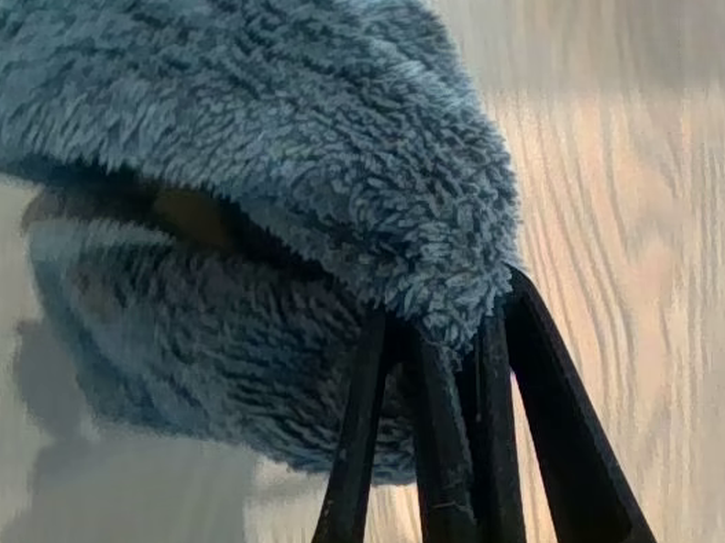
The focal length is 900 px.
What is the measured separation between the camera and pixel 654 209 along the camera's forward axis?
333 mm

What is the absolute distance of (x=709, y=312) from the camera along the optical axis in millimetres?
358

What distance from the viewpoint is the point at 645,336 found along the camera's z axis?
1.154 feet

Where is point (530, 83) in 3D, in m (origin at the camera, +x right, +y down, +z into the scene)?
(0.056, -0.063, 0.304)

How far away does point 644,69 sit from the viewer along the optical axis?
31.5 cm

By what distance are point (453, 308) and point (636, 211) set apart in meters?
0.23

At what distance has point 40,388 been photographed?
0.28m

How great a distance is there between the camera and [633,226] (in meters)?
0.33

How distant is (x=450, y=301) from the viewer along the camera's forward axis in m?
0.12

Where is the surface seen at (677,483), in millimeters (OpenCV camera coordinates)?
(136, 91, 379)

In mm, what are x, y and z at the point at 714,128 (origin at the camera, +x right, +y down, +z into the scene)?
(129, -52, 331)

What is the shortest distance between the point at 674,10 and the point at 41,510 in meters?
0.27

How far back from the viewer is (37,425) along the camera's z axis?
280 mm

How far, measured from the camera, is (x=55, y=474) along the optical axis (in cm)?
28.6
